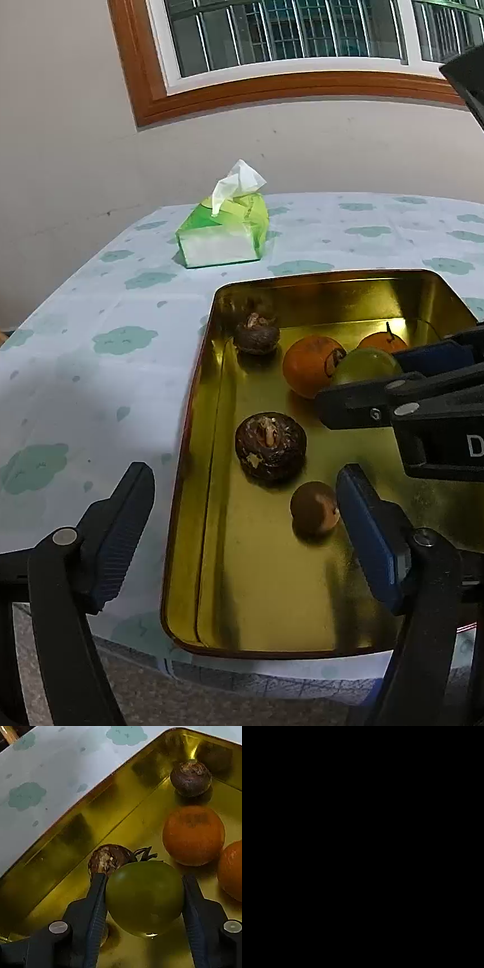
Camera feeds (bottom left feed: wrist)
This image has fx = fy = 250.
the green tomato at (144, 896) measured width: 1.4 inches
depth reading for the green tomato at (144, 896): 3.9 inches
